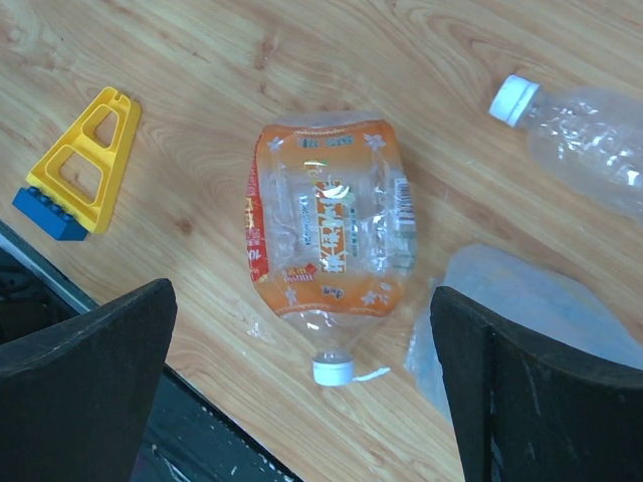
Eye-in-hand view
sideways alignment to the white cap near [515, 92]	5.4 in right
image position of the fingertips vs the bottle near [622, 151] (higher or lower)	lower
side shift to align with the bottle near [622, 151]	7.6 in right
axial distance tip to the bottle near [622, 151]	5.0 in
